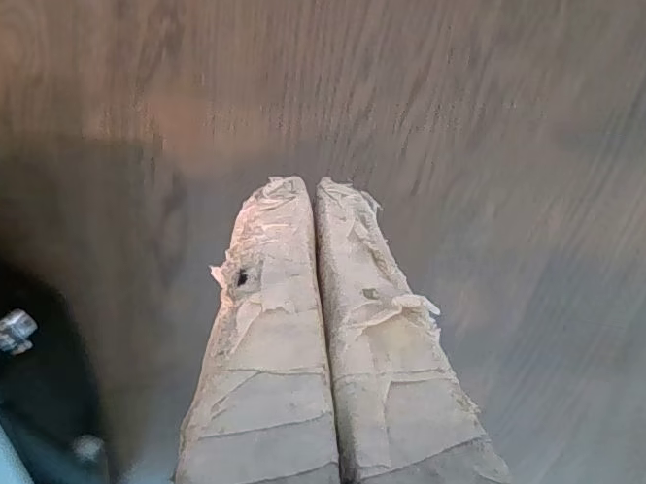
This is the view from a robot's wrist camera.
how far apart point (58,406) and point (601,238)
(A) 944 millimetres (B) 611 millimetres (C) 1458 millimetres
(B) 611 millimetres
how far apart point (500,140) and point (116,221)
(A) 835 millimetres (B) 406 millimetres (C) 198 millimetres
(B) 406 millimetres
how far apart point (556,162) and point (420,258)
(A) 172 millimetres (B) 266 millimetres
(A) 172 millimetres
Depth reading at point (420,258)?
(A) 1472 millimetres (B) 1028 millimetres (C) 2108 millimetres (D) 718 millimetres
(D) 718 millimetres
